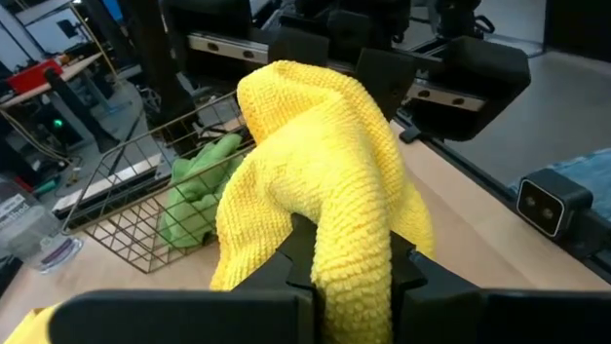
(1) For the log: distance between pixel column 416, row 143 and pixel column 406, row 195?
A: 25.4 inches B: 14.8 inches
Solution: B
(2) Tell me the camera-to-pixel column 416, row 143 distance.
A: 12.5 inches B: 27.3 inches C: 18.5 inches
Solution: C
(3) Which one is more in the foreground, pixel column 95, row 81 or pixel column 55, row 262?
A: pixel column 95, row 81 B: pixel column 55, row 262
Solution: B
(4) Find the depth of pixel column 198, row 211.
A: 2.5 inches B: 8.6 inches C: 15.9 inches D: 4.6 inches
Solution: C
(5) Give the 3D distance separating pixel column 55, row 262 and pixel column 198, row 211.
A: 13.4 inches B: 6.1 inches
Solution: A
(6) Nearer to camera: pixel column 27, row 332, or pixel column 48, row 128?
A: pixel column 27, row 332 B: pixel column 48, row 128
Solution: A
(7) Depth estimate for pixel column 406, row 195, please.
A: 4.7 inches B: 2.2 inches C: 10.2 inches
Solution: A
